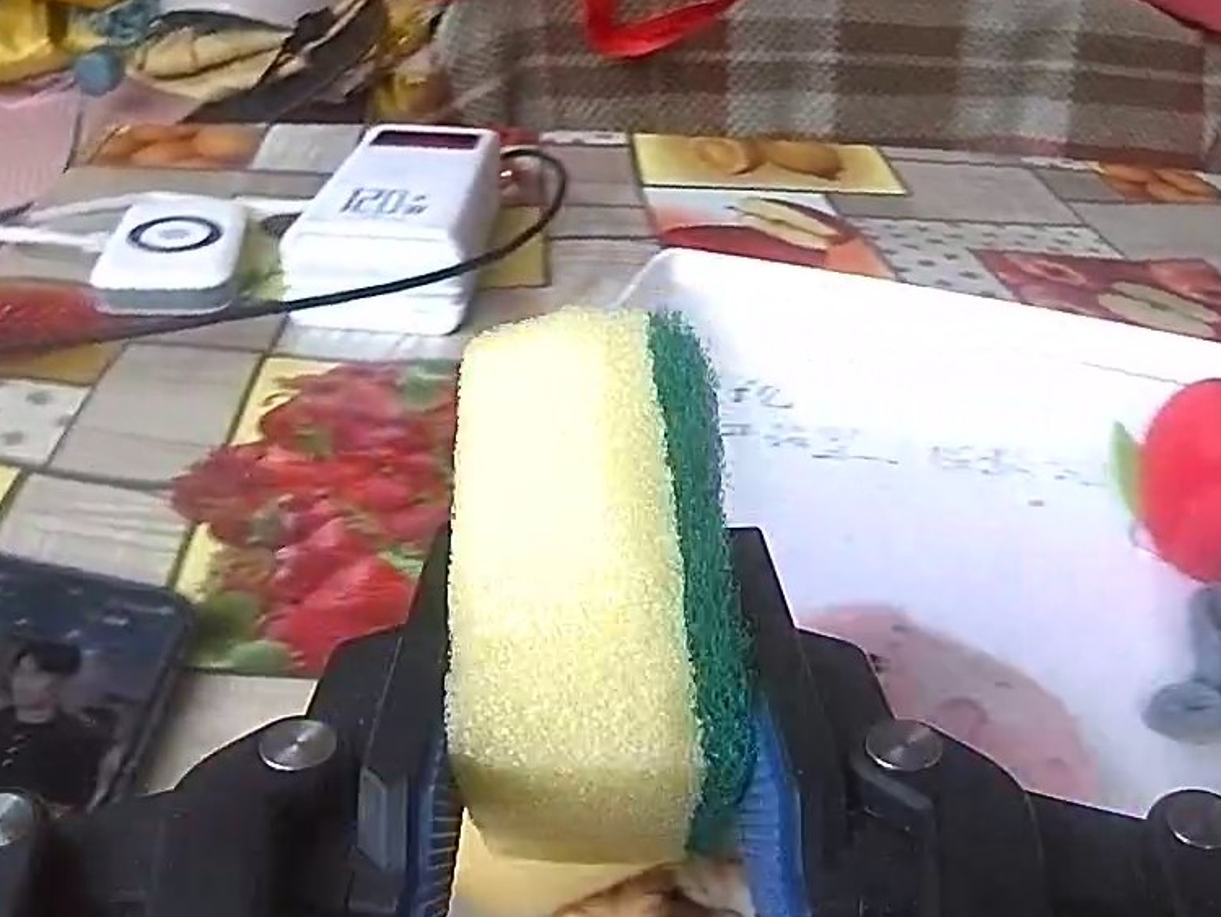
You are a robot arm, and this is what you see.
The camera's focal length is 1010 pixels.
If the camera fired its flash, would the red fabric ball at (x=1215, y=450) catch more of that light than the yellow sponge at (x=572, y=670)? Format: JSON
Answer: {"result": "no"}
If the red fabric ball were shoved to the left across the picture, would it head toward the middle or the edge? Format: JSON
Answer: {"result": "the middle"}
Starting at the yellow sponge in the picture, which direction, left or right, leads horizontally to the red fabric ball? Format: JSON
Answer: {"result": "right"}
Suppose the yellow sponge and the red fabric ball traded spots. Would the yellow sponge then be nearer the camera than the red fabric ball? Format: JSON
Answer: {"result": "no"}
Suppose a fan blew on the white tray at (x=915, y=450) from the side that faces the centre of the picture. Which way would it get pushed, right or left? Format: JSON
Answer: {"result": "right"}
